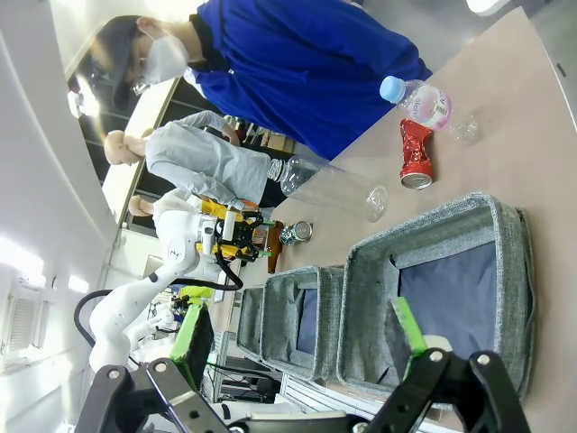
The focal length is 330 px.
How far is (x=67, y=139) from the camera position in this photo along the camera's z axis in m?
2.691

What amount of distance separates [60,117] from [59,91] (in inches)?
10.52

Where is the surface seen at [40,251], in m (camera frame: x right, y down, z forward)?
(-2.361, 0.264, 2.481)

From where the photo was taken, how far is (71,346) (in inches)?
134.14

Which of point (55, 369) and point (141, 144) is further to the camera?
point (55, 369)

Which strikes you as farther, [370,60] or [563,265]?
[370,60]

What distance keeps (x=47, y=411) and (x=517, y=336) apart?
13.673ft

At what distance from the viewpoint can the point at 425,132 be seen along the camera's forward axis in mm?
517

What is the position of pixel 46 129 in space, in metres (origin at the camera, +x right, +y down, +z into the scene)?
(-2.101, -0.815, 2.216)

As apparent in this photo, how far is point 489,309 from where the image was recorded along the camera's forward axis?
1.080 ft

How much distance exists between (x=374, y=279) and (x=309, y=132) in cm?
45.4

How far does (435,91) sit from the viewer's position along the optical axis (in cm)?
38.1

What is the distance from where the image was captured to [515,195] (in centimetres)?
34.1

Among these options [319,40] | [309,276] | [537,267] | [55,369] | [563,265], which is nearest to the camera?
[563,265]

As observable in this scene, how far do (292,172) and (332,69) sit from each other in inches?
10.56

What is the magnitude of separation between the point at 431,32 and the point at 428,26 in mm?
84

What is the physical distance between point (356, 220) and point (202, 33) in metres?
0.554

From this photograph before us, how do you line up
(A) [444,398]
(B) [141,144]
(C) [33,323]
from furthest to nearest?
1. (C) [33,323]
2. (B) [141,144]
3. (A) [444,398]

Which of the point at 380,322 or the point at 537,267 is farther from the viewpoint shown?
the point at 380,322

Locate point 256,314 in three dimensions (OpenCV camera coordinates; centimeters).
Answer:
(-11.4, 32.3, 113.2)

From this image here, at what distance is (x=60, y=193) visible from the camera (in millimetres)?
2801

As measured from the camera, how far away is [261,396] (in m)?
2.419

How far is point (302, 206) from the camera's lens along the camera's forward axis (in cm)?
106.4
